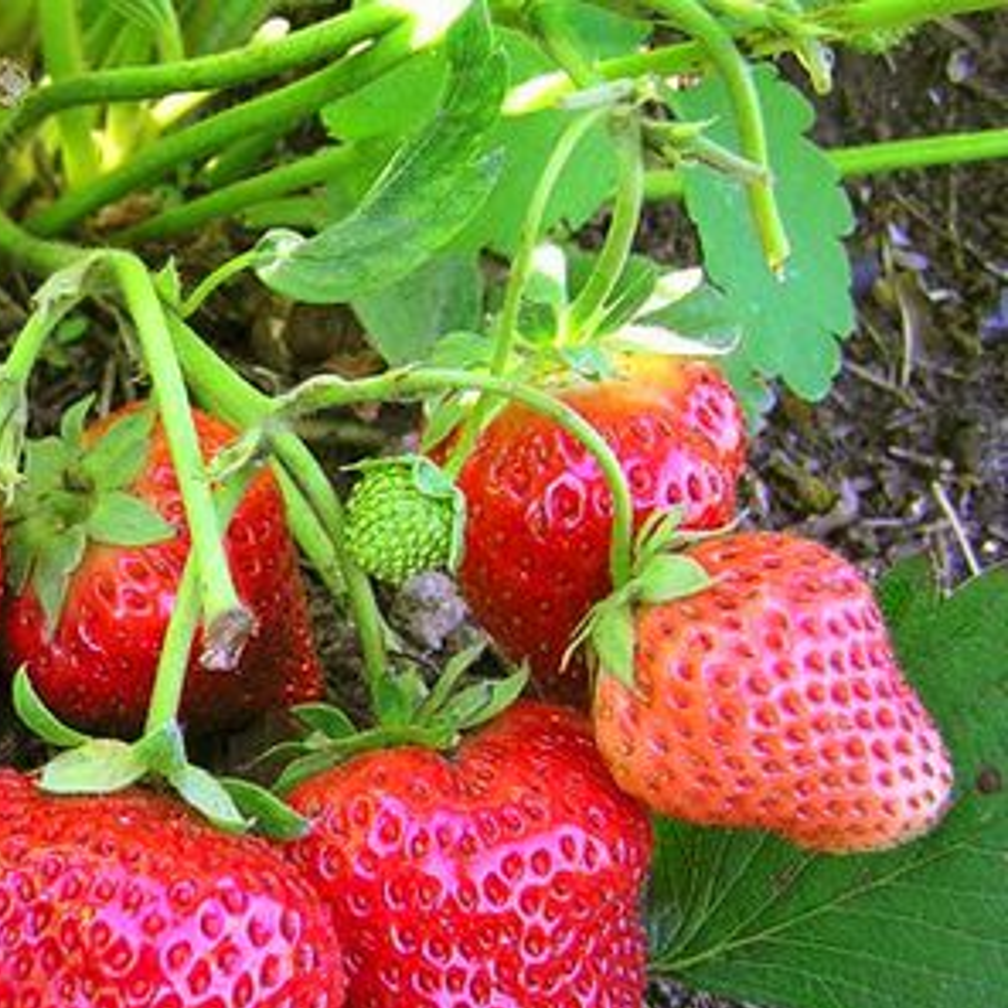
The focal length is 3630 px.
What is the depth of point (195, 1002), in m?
0.293
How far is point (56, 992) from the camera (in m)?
0.293
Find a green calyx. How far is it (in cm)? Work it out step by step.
Location: (151, 764)
Edge pixels: (15, 713), (304, 829)
Apparent span = √((304 − 15)² + (829 − 713)²) = 311 px
Actual span ≈ 2.6 cm
Distance = focal length × actual span / apparent span = 3630 × 2.6 / 311 = 30.3 cm
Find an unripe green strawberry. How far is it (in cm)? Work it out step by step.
Location: (403, 519)
Edge pixels: (396, 584), (410, 458)
Apparent span = √((410 − 396)² + (584 − 458)²) = 127 px
Actual span ≈ 1.1 cm
Distance = focal length × actual span / apparent span = 3630 × 1.1 / 127 = 31.4 cm
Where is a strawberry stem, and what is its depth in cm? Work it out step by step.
Location: (189, 468)
Edge pixels: (127, 253), (233, 665)
Apparent span = √((233 − 127)² + (665 − 253)²) = 425 px
Actual span ≈ 3.5 cm
Distance = focal length × actual span / apparent span = 3630 × 3.5 / 425 = 29.9 cm
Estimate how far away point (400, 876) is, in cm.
30.7
